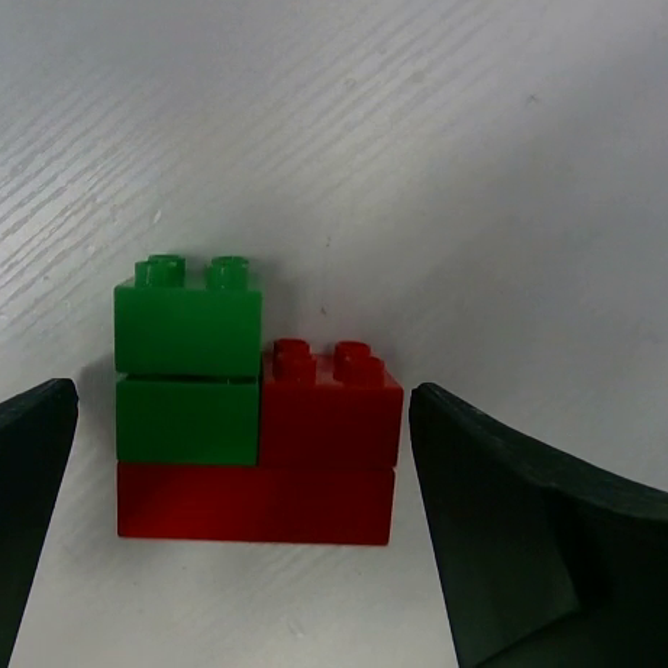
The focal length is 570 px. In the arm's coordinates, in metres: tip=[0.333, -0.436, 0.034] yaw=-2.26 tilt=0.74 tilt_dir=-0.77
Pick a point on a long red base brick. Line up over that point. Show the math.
Long red base brick: at (176, 502)
Spot straight below the gripper: (238, 393)
Gap right in the picture: about -0.015 m
Gap up in the picture: about -0.019 m
Picture right, in the arm's axes = (cos(yaw), sin(yaw)) = (cos(-2.26), sin(-2.26)) = (-0.636, -0.772)
Picture up, in the arm's axes = (-sin(yaw), cos(yaw)) = (0.772, -0.636)
Move = gap right * picture right + gap up * picture up = -0.015 * (-0.636, -0.772) + (-0.019) * (0.772, -0.636) = (-0.005, 0.024) m
Target = tip + move = (0.333, -0.436) + (-0.005, 0.024) = (0.328, -0.412) m
Length of the move = sqrt((-0.005)^2 + 0.024^2) = 0.025 m
Lined up before moving (within 0.02 m)? 0.025 >= 0.02, so no
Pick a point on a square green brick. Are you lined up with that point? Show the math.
Square green brick: at (202, 422)
Spot straight below the gripper: (238, 393)
Gap right in the picture: about -0.009 m
Gap up in the picture: about -0.001 m
Picture right, in the arm's axes = (cos(yaw), sin(yaw)) = (cos(-2.26), sin(-2.26)) = (-0.636, -0.772)
Picture up, in the arm's axes = (-sin(yaw), cos(yaw)) = (0.772, -0.636)
Move = gap right * picture right + gap up * picture up = -0.009 * (-0.636, -0.772) + (-0.001) * (0.772, -0.636) = (0.005, 0.008) m
Target = tip + move = (0.333, -0.436) + (0.005, 0.008) = (0.338, -0.428) m
Length of the move = sqrt(0.005^2 + 0.008^2) = 0.009 m
Lined up (within 0.02 m)? 0.009 < 0.02, so yes
